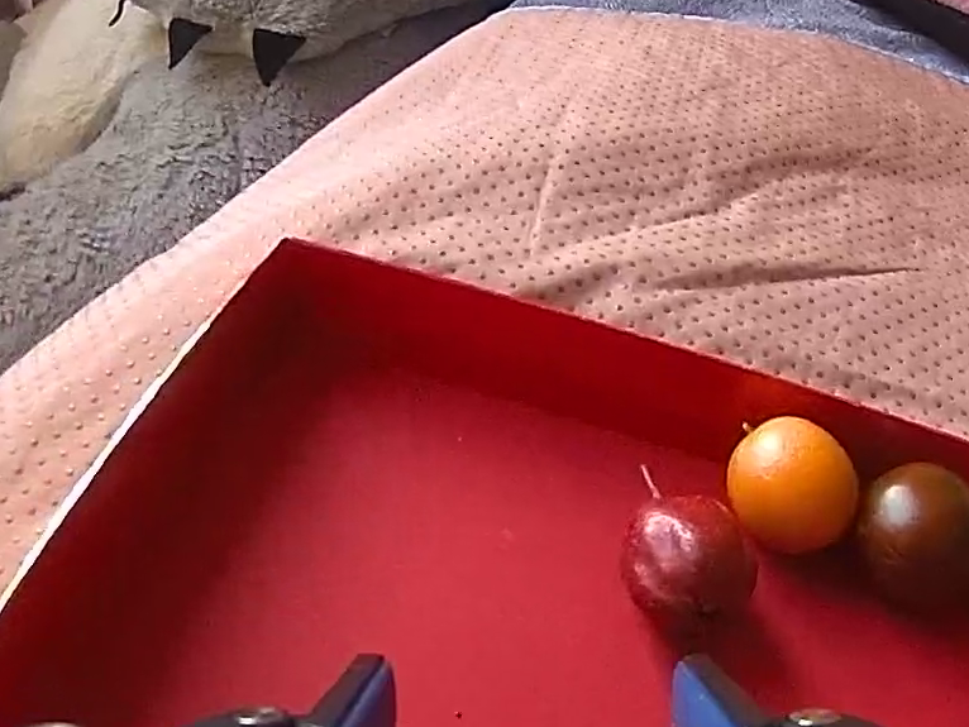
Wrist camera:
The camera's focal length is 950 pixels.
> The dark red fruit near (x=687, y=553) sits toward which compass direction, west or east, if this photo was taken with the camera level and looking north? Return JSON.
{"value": "east"}
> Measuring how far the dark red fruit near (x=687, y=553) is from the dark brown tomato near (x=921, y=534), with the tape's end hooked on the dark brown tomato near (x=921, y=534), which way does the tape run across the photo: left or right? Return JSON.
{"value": "left"}
